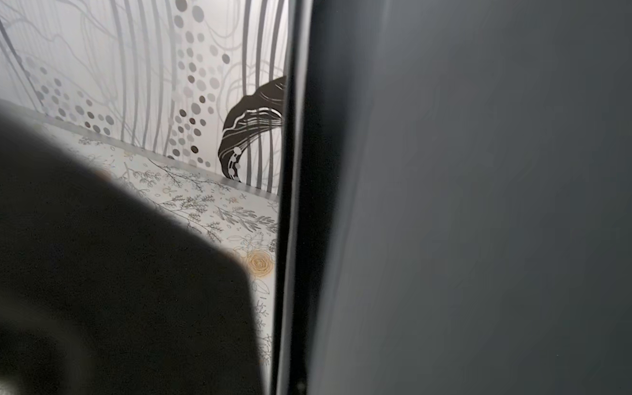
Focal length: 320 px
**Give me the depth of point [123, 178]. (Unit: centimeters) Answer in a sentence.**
Point [123, 178] sits 46.2 centimeters from the camera.

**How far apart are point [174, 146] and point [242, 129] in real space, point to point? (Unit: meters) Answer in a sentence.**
Point [174, 146] and point [242, 129] are 0.127 meters apart.

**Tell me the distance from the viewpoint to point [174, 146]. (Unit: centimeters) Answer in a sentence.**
The camera is separated from point [174, 146] by 52.1 centimeters.

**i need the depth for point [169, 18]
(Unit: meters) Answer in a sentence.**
From the viewpoint of this photo, point [169, 18] is 0.404 meters away.

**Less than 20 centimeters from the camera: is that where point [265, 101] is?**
nope

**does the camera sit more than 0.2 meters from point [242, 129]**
yep

